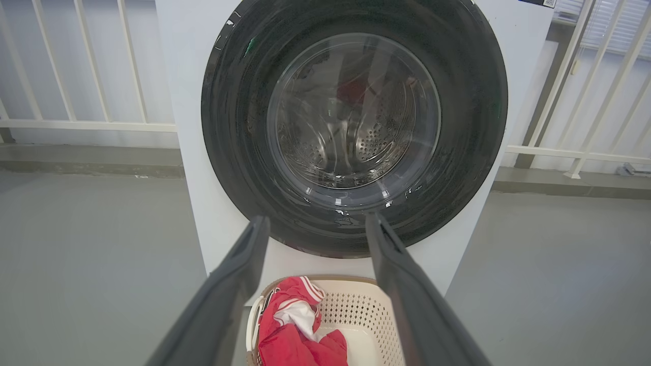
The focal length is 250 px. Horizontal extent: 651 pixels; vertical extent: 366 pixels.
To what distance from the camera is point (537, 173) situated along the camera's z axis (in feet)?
4.270

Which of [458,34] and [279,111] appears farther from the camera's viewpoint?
[279,111]

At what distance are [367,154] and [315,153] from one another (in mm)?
99

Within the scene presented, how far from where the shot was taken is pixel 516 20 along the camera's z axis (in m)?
0.364

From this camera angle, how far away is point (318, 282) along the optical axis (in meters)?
0.548

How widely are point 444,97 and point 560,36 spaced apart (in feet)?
3.763

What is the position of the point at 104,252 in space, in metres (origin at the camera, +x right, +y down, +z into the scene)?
(-0.653, 0.227, 0.739)

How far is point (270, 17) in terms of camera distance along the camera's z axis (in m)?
0.320

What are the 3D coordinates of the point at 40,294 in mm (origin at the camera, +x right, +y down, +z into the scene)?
(-706, 295, 594)

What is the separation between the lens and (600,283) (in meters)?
0.718

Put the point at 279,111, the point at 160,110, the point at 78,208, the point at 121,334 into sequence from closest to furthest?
1. the point at 279,111
2. the point at 121,334
3. the point at 78,208
4. the point at 160,110

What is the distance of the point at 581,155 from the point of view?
1.197m

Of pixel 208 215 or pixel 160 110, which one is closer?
pixel 208 215

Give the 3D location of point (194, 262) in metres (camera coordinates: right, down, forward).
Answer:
(-0.371, 0.245, 0.728)

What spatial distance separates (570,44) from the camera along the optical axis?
3.321ft

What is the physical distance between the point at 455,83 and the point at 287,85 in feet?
0.817

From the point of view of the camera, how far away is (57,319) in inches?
21.37

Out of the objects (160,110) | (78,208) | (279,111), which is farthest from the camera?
(160,110)

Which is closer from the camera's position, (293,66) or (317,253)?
(293,66)

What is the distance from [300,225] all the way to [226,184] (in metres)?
0.146

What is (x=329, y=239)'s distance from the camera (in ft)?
1.553

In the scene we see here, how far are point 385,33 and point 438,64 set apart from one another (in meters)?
0.087
